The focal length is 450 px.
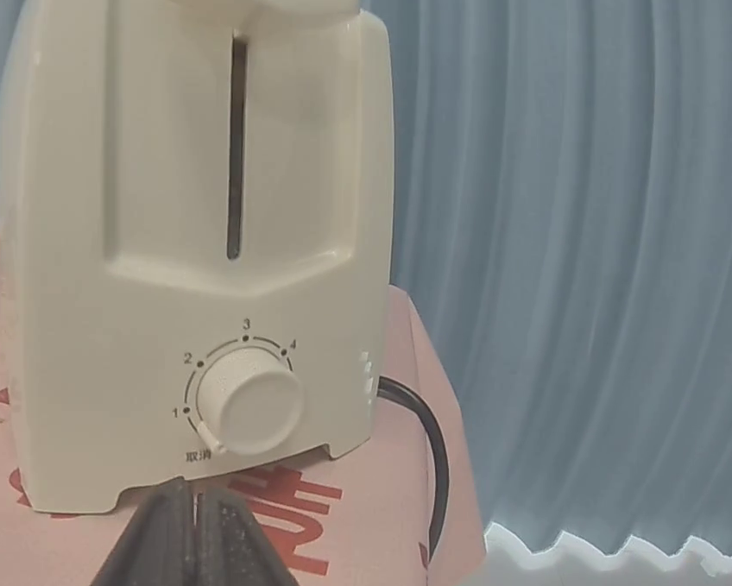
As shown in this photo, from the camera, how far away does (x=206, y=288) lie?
0.11 m

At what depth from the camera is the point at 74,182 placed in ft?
0.28

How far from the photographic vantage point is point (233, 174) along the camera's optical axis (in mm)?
115

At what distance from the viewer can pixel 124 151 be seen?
92mm

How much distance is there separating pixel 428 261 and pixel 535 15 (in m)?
0.53

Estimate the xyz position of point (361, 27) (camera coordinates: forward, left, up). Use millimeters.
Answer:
(130, -3, 82)

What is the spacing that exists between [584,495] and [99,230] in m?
1.24

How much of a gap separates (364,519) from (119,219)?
0.12 meters

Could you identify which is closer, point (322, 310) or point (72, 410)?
point (72, 410)

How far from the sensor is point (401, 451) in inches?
7.21

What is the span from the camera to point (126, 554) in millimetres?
61

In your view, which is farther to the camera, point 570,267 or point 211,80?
point 570,267

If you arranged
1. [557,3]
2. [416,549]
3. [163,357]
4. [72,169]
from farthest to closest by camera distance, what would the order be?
[557,3], [416,549], [163,357], [72,169]

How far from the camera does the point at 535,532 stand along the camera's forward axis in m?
1.11

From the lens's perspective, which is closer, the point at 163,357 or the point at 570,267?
the point at 163,357

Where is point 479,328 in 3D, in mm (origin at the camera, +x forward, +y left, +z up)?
(988, -241, -74)

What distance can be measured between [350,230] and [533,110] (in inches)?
33.63

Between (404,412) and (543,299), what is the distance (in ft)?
2.65

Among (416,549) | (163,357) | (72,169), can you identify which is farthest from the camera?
(416,549)

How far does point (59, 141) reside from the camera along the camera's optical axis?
0.08 meters

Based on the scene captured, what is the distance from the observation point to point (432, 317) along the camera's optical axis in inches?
38.28

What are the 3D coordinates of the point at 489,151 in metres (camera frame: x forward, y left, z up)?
(0.883, -0.249, 0.267)

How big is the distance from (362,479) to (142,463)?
3.16 inches
